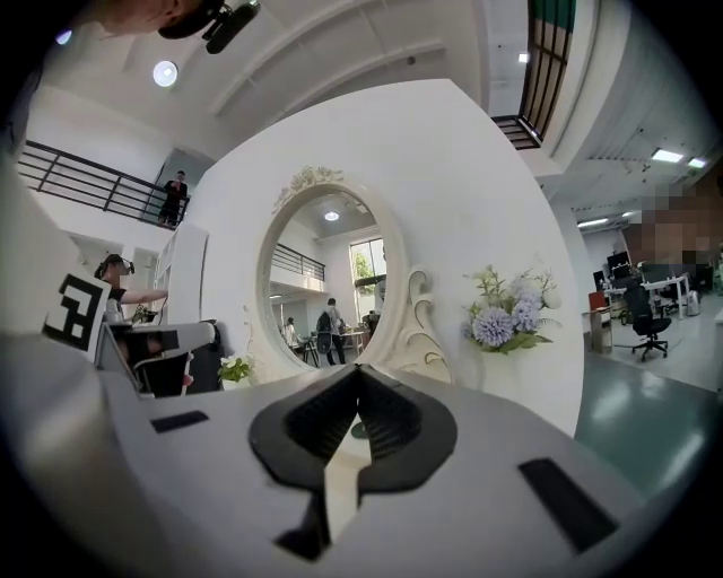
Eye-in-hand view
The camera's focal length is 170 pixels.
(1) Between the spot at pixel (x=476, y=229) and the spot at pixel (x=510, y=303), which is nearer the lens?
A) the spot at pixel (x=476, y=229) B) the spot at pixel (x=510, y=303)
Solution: B)
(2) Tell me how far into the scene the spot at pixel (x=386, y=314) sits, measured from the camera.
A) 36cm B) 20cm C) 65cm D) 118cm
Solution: A)
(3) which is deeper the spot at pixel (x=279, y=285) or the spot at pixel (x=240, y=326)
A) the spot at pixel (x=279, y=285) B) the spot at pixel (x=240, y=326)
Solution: B)
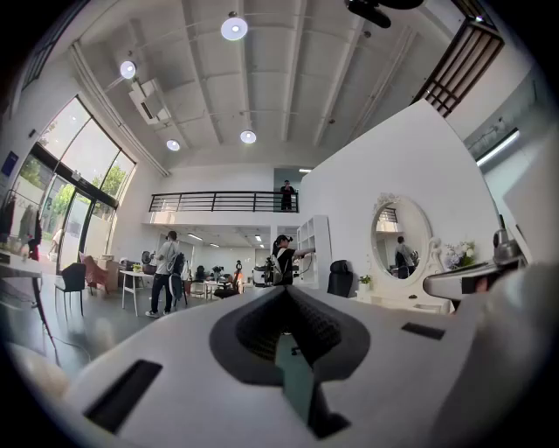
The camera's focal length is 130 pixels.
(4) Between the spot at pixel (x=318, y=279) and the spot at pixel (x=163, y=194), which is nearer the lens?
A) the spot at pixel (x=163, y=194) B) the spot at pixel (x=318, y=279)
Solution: B)
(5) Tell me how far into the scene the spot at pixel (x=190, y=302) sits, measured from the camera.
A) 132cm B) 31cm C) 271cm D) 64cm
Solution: C)
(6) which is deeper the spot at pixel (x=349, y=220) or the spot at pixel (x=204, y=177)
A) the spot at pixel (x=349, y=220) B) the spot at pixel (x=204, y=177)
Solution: B)
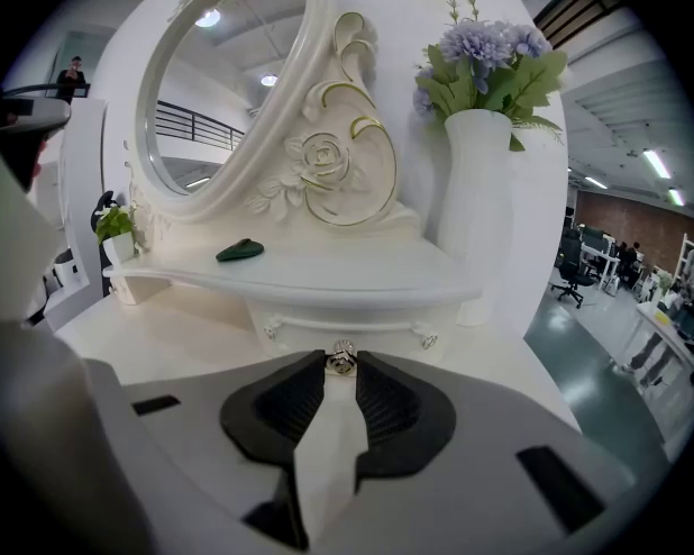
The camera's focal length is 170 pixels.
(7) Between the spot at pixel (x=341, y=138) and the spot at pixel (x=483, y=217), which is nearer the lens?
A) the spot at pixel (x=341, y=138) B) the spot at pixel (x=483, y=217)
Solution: B)
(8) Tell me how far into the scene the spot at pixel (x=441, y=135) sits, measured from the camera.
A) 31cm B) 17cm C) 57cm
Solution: B)
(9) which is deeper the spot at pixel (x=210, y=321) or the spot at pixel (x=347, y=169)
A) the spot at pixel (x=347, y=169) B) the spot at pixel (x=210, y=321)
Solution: B)
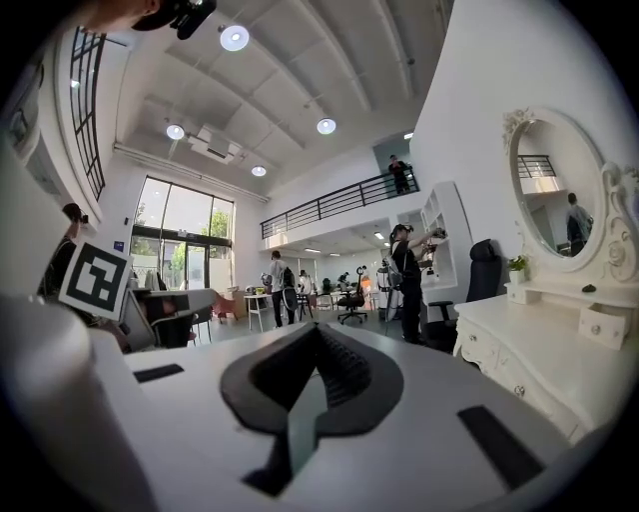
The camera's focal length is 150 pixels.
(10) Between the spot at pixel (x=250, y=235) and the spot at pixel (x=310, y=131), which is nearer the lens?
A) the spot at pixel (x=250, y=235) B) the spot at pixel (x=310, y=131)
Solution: B)
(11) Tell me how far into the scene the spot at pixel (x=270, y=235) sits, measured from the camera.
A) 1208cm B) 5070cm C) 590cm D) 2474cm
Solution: C)
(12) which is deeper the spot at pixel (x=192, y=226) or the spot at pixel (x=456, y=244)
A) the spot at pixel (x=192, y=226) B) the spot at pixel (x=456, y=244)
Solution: A)
